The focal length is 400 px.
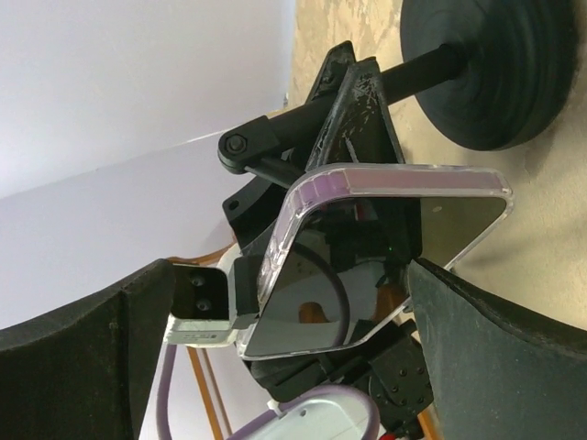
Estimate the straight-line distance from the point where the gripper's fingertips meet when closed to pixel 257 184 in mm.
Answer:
102

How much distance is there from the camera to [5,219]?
748mm

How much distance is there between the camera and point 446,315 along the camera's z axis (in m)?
0.11

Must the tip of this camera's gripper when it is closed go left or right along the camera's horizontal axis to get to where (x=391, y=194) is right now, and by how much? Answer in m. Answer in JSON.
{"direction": "right", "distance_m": 0.027}

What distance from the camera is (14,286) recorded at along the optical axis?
72.1 cm

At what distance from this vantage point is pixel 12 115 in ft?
1.83

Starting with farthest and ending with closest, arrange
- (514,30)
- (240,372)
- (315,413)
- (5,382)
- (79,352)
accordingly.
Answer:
(240,372)
(315,413)
(514,30)
(79,352)
(5,382)

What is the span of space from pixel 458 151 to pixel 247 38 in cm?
42.6

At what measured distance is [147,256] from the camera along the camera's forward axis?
2.475 ft

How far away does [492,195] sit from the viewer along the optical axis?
0.386 ft

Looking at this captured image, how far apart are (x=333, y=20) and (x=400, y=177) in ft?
1.20

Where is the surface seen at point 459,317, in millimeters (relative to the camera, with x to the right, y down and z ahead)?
(44, 26, 104)

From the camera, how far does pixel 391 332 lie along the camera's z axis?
29.5 cm

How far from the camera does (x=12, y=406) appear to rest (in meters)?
0.06

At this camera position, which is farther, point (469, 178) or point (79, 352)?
point (469, 178)

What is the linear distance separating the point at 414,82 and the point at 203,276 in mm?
163

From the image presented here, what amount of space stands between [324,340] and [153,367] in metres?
0.09

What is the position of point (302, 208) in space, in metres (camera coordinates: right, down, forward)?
(0.002, -0.003, 0.104)

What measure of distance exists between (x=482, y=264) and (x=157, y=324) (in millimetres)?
248

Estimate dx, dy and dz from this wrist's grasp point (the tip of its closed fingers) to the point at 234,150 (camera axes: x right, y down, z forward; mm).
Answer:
(-27, -50, 38)

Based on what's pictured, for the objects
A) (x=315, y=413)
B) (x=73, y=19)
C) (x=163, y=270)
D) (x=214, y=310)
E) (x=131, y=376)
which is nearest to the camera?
(x=131, y=376)

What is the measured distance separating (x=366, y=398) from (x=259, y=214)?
0.16m

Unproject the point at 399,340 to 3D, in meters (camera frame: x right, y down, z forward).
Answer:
(0.077, 0.088, 0.288)

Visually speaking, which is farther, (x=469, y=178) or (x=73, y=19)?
(x=73, y=19)

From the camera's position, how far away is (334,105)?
189mm

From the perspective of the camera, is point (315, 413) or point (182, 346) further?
point (182, 346)

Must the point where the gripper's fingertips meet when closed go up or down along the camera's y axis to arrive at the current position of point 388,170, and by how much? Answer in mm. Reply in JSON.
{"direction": "up", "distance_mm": 31}
